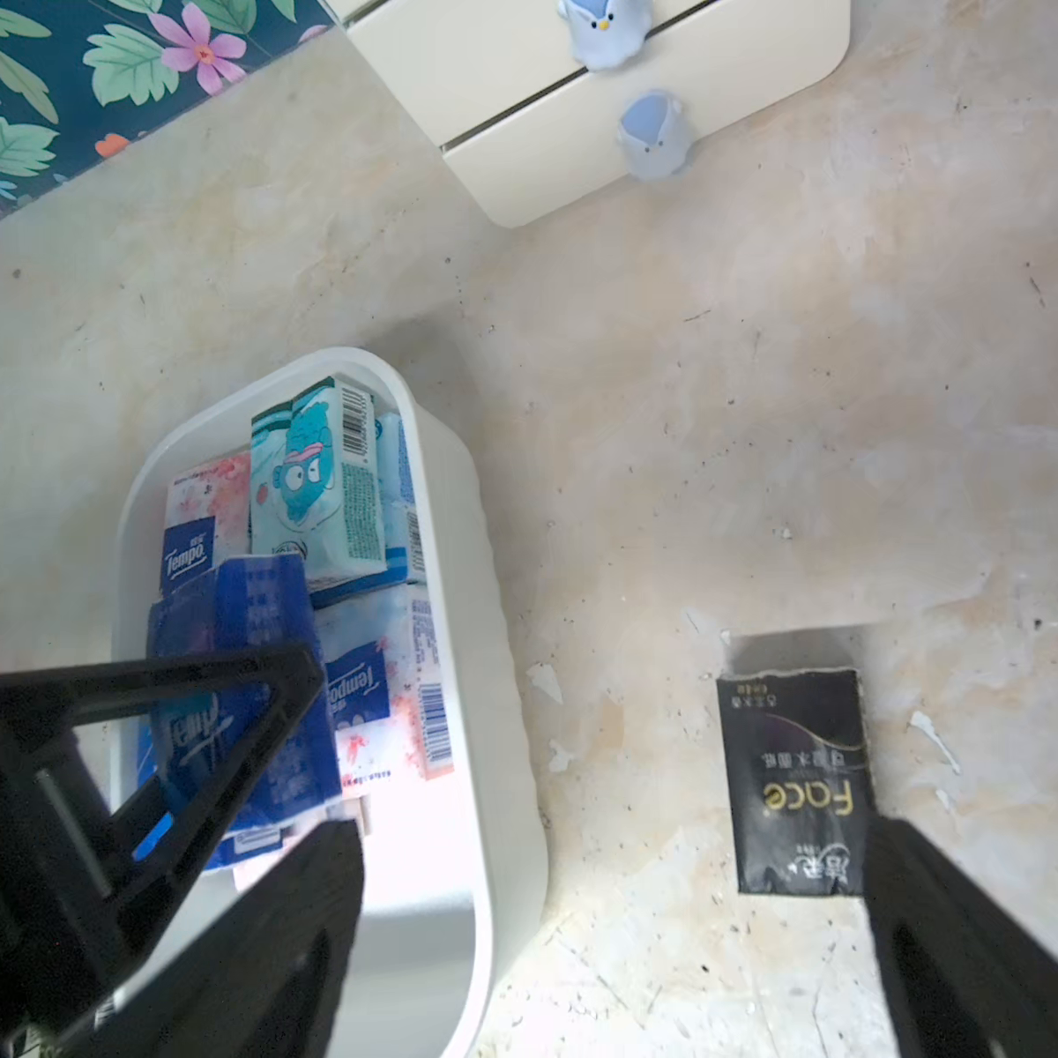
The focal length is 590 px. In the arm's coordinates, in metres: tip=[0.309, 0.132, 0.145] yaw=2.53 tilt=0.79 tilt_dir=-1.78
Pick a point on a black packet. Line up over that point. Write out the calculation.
Black packet: pixel (793, 740)
Going straight down, the gripper lands at: (718, 766)
Error right in the image ≈ 0.024 m
Error up in the image ≈ 0.009 m
Image right, in the arm's axes = (cos(yaw), sin(yaw)) = (cos(2.53), sin(2.53)) = (-0.819, 0.574)
Image up, in the arm's axes = (-sin(yaw), cos(yaw)) = (-0.574, -0.819)
Move = error right · image right + error up · image up = 0.024 · (-0.819, 0.574) + 0.009 · (-0.574, -0.819) = (-0.025, 0.006) m
Target = tip + move = (0.309, 0.132) + (-0.025, 0.006) = (0.284, 0.138) m
Length of the move = √((-0.025)² + 0.006²) = 0.026 m
Already lined up (within 0.02 m)? 0.026 ≥ 0.02, so no
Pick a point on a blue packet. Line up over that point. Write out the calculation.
Blue packet: pixel (259, 597)
Going straight down, the gripper lands at: (718, 766)
Error right in the image ≈ -0.143 m
Error up in the image ≈ 0.051 m
Image right, in the arm's axes = (cos(yaw), sin(yaw)) = (cos(2.53), sin(2.53)) = (-0.819, 0.574)
Image up, in the arm's axes = (-sin(yaw), cos(yaw)) = (-0.574, -0.819)
Move = error right · image right + error up · image up = -0.143 · (-0.819, 0.574) + 0.051 · (-0.574, -0.819) = (0.088, -0.124) m
Target = tip + move = (0.309, 0.132) + (0.088, -0.124) = (0.397, 0.008) m
Length of the move = √(0.088² + (-0.124)²) = 0.152 m
Already lined up (within 0.02 m)? 0.152 ≥ 0.02, so no
